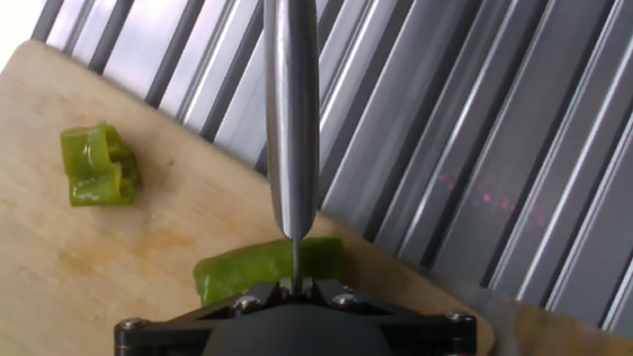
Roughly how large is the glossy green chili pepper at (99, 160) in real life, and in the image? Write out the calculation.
Actual size ≈ 4.3 cm
Edge pixels: (95, 126), (106, 204)
Apparent size = √((106 - 95)² + (204 - 126)²) = 79 px
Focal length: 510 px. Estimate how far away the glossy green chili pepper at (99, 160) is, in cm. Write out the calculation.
Depth = focal length × actual size / apparent size = 510 × 4.3 / 79 = 27.8 cm
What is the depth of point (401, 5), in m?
0.319
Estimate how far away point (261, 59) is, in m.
0.319
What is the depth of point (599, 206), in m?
0.320
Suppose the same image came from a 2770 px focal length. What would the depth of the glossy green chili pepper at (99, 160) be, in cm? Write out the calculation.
Depth = focal length × actual size / apparent size = 2770 × 4.3 / 79 = 150.8 cm
